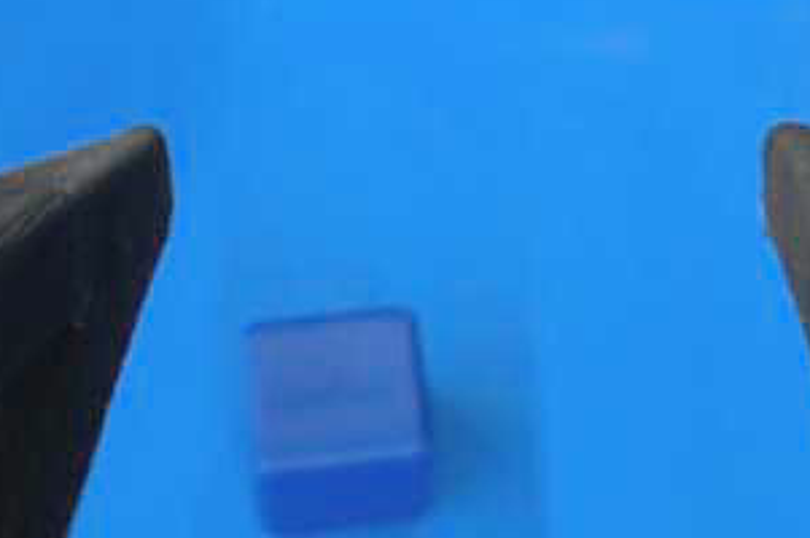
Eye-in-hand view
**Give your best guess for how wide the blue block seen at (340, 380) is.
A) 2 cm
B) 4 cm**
B

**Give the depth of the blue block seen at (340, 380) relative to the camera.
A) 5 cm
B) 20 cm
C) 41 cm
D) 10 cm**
C

